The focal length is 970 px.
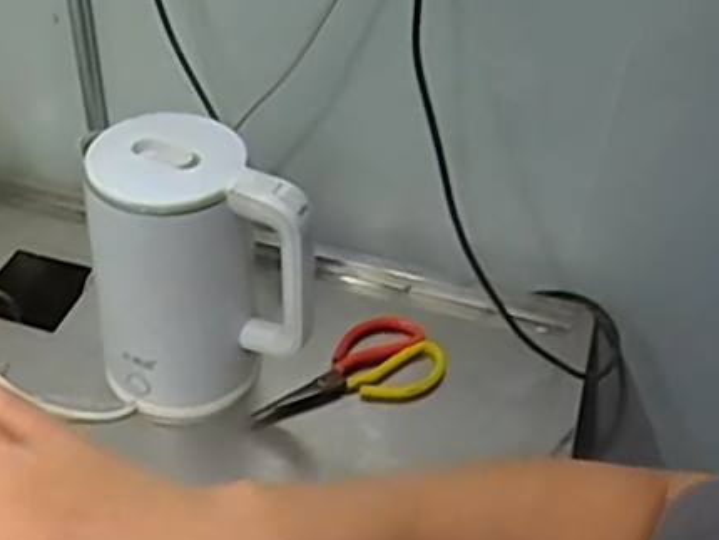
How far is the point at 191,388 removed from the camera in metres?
0.835

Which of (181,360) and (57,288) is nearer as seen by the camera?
(181,360)

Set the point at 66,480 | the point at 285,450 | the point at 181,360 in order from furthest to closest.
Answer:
the point at 285,450 → the point at 181,360 → the point at 66,480

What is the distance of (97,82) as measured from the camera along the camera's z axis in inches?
37.28

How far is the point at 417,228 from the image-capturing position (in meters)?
1.007

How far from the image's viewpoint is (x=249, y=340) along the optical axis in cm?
83.1

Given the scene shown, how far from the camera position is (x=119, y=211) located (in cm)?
72.3

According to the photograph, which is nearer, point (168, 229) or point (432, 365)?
point (168, 229)

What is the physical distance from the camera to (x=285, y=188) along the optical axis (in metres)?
0.720

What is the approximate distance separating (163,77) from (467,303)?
36.7 centimetres

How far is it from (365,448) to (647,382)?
366mm

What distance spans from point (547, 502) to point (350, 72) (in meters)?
0.560

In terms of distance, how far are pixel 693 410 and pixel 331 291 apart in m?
0.417

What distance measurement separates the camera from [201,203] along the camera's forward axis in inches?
28.31

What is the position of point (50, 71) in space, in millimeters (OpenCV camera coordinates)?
(-309, -199, 965)

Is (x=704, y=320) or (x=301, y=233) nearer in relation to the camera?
(x=301, y=233)

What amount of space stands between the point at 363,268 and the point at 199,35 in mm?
285

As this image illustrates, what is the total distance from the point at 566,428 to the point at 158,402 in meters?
0.357

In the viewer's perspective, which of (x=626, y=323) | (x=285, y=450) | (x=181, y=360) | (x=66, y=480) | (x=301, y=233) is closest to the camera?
(x=66, y=480)

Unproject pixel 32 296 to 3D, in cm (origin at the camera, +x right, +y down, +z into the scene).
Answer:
(-33.5, 2.7, 98.5)

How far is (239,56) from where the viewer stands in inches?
36.40

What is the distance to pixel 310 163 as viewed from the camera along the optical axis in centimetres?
100.2

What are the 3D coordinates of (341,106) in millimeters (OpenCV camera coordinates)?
(-17, -155, 927)
